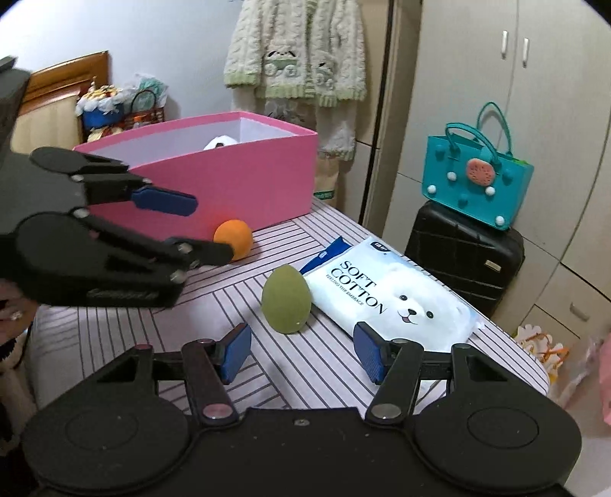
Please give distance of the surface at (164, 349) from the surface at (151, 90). 1.404 m
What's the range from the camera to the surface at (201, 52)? 1.148 m
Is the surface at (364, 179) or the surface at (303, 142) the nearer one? the surface at (303, 142)
